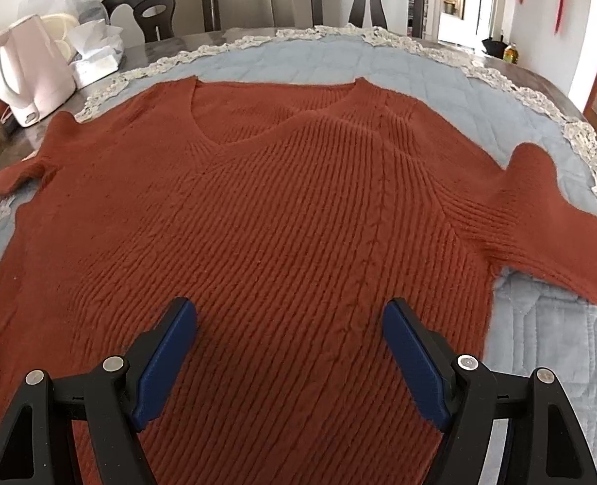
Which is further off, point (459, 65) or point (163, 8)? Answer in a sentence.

Point (163, 8) is the farther one.

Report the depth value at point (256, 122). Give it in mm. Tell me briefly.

About 221 millimetres.

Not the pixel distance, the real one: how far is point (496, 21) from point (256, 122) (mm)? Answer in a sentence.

I'd say 3613 millimetres.

